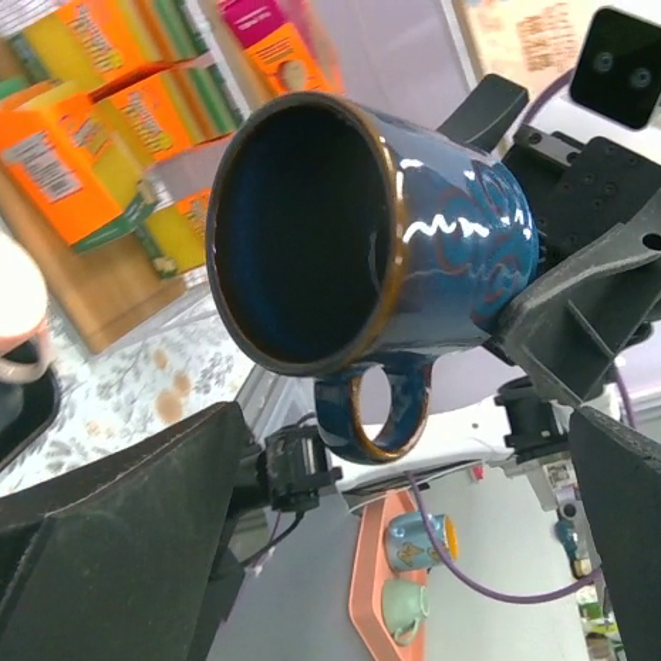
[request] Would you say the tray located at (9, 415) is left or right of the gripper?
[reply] Left!
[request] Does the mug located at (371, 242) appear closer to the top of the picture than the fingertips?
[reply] Yes.
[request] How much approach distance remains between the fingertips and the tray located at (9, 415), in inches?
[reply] Something like 5.7in.
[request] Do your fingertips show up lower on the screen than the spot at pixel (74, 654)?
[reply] No.
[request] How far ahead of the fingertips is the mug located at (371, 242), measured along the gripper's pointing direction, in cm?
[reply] About 4.5cm along the axis.
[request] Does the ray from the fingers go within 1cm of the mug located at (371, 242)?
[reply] no
